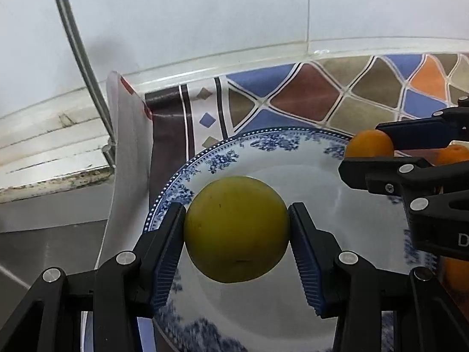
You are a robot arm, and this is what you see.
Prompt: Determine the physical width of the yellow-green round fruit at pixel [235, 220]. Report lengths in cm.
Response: Roughly 4.3cm.

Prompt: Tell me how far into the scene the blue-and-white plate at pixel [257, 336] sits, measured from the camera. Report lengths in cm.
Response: About 12.3cm from the camera.

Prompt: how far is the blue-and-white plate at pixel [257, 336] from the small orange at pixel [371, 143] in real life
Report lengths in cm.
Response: ~13.1cm

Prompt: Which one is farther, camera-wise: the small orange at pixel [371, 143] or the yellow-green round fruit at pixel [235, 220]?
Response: It's the small orange.

